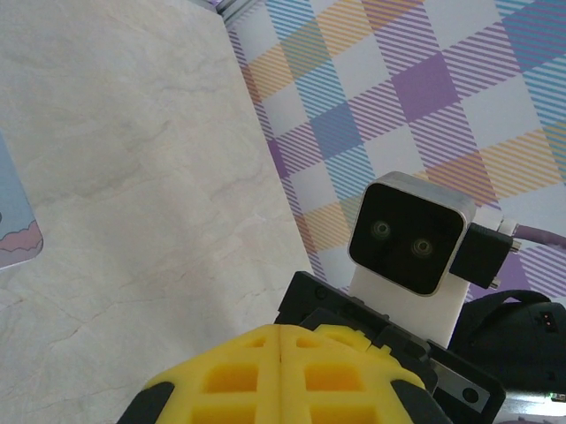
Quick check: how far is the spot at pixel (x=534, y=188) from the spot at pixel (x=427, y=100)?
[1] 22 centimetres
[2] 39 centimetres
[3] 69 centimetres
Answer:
[1] 22 centimetres
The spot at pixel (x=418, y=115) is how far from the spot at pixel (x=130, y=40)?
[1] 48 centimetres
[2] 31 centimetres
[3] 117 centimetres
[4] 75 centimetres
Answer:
[1] 48 centimetres
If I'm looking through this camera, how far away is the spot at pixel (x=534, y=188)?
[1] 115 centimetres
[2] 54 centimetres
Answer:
[2] 54 centimetres
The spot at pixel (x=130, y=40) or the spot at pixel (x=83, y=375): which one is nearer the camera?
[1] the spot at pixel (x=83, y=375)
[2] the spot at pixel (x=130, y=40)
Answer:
[1] the spot at pixel (x=83, y=375)
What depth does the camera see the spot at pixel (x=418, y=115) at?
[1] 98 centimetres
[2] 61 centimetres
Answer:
[2] 61 centimetres
